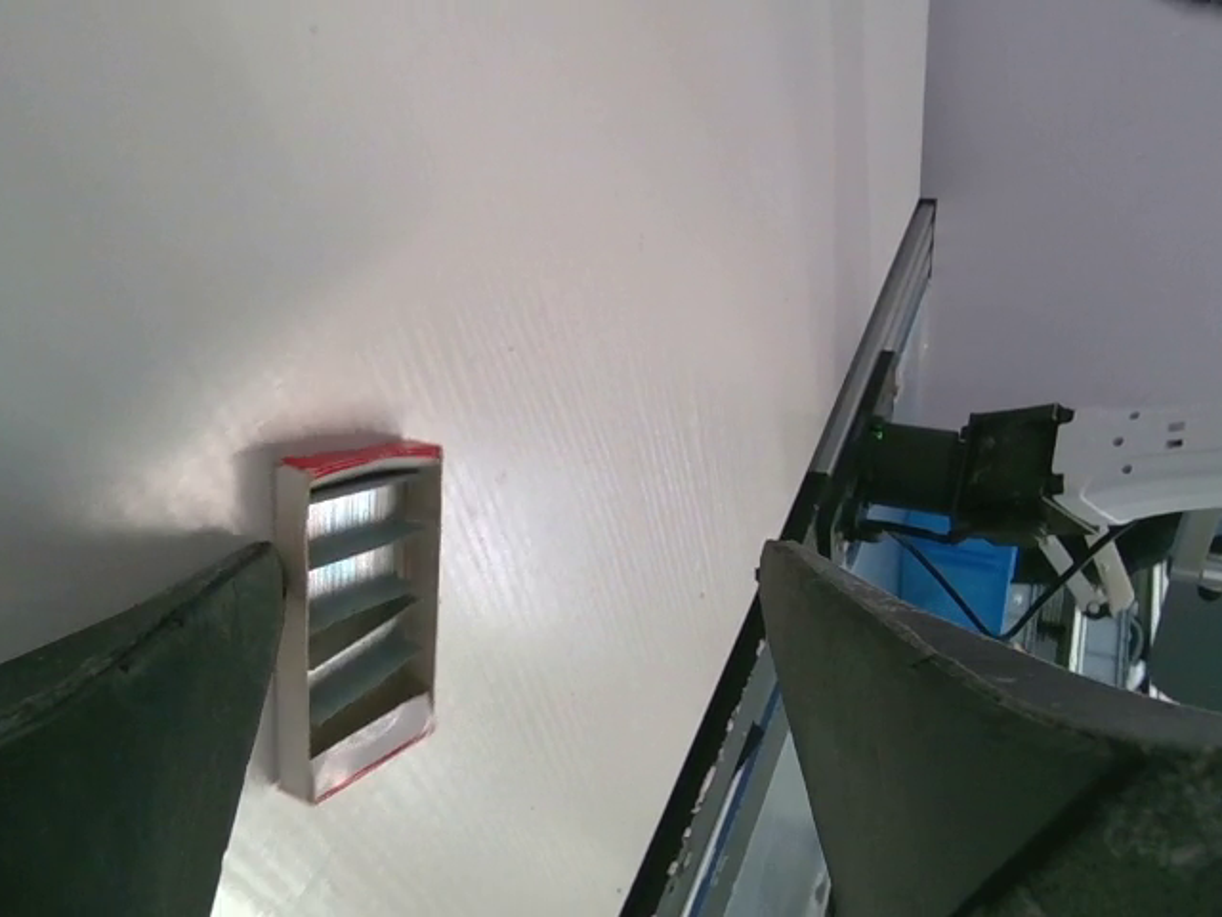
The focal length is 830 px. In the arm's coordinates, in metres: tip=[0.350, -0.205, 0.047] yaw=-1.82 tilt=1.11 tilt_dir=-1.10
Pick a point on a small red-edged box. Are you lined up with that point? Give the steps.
Small red-edged box: pixel (358, 497)
Spot straight below the gripper: (373, 527)
Offset right in the image ≈ -0.003 m
Offset up in the image ≈ 0.007 m
Image right, in the arm's axes = (cos(yaw), sin(yaw)) = (cos(-1.82), sin(-1.82)) = (-0.247, -0.969)
Image up, in the arm's axes = (-sin(yaw), cos(yaw)) = (0.969, -0.247)
Move = offset right · image right + offset up · image up = -0.003 · (-0.247, -0.969) + 0.007 · (0.969, -0.247) = (0.008, 0.001) m
Goal = tip + move = (0.350, -0.205) + (0.008, 0.001) = (0.358, -0.204) m
Distance to move = √(0.008² + 0.001²) = 0.008 m
Lined up (within 0.02 m)? 0.008 < 0.02, so yes
